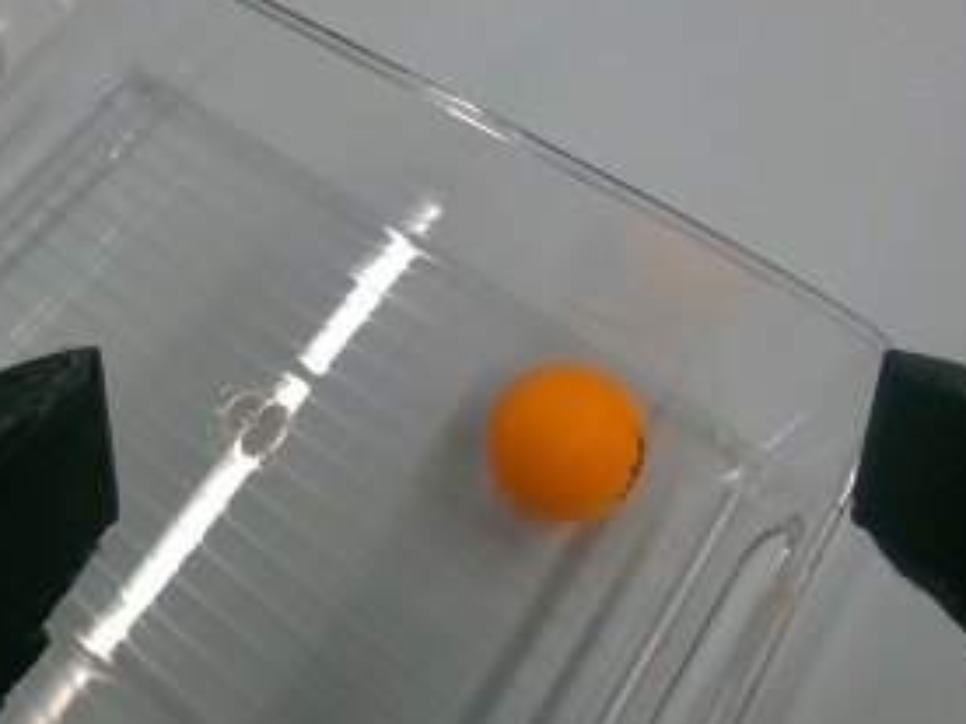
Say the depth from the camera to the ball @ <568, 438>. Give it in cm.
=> About 18.1cm from the camera.
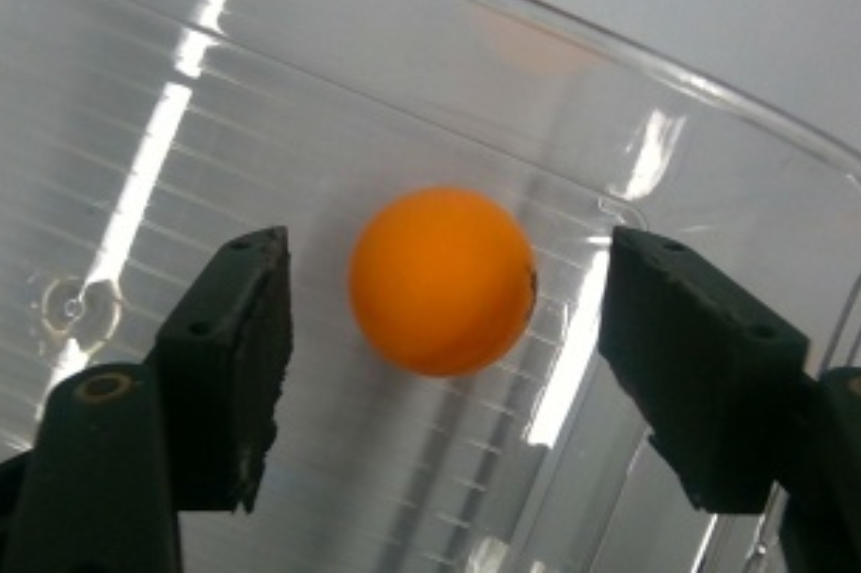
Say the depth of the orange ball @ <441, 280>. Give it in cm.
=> About 11.9cm from the camera.
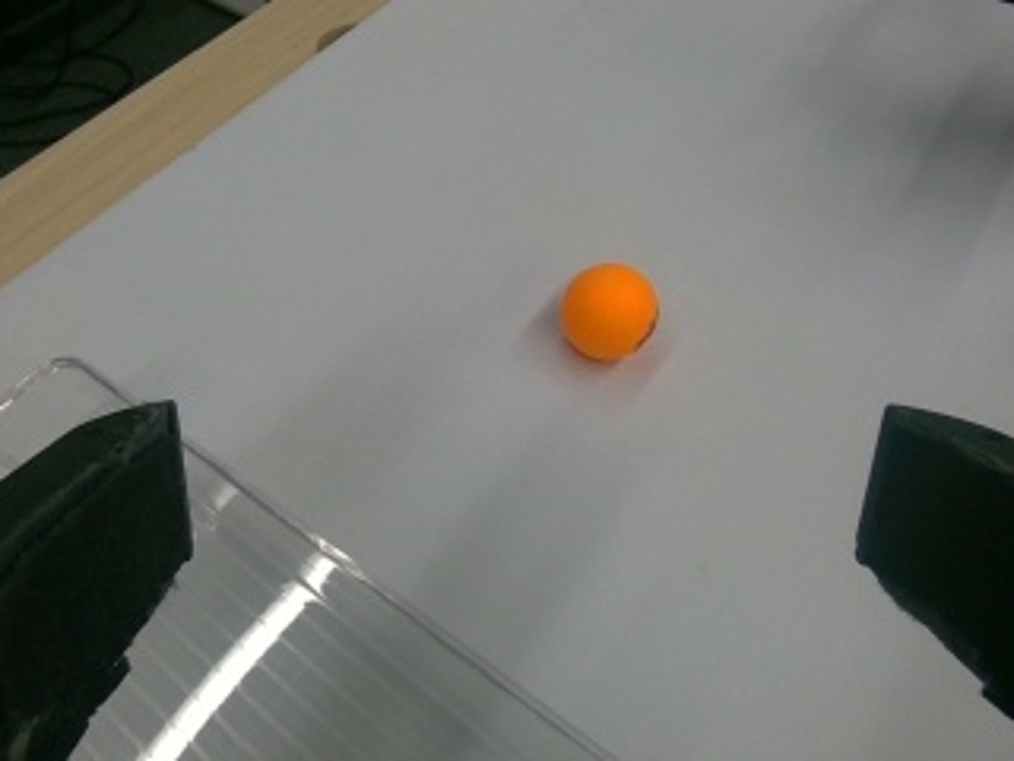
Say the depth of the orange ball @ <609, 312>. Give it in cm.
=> About 27.7cm from the camera.
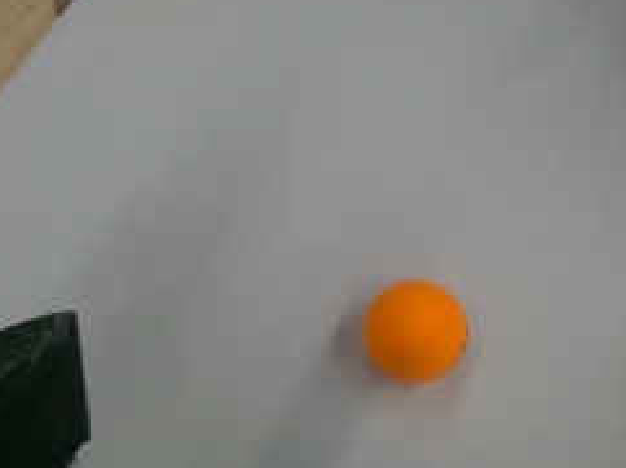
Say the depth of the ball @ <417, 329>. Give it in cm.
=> About 21.0cm from the camera.
